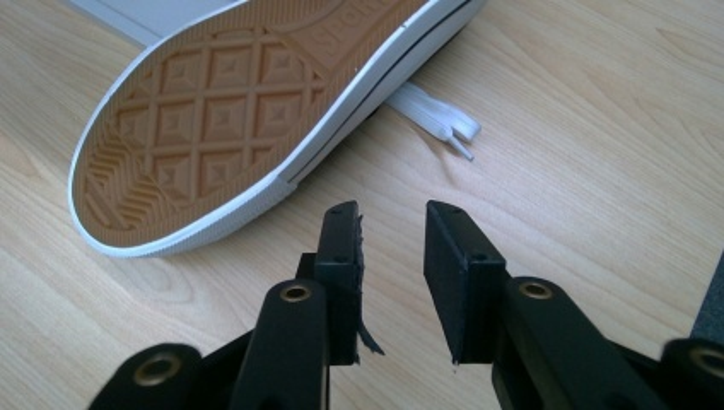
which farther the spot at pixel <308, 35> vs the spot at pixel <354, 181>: The spot at pixel <354, 181>.
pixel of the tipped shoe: <248, 111>
